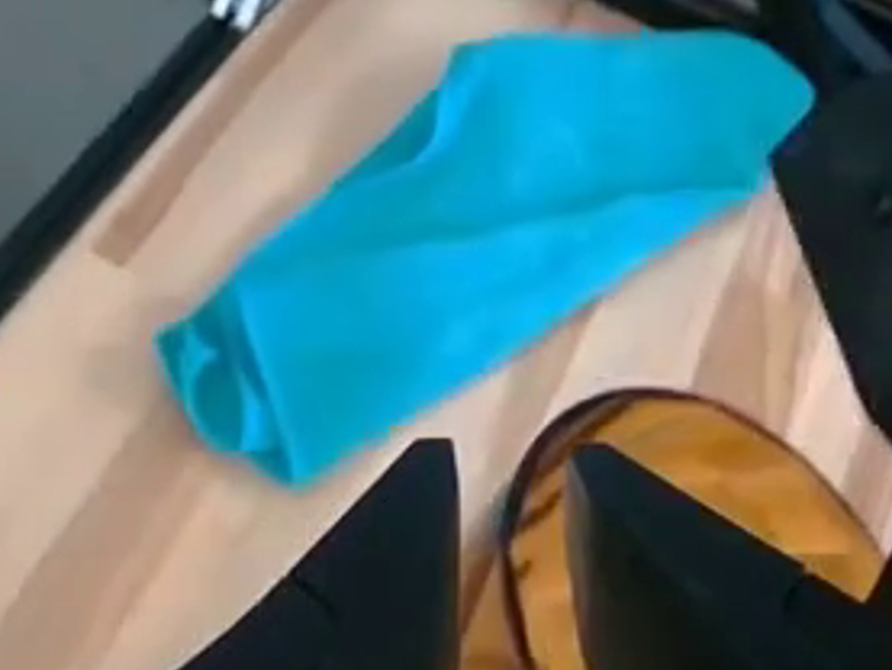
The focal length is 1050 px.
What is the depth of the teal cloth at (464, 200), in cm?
43.5
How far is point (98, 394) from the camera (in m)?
0.367
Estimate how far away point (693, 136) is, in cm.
45.1
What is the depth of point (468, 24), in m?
0.489
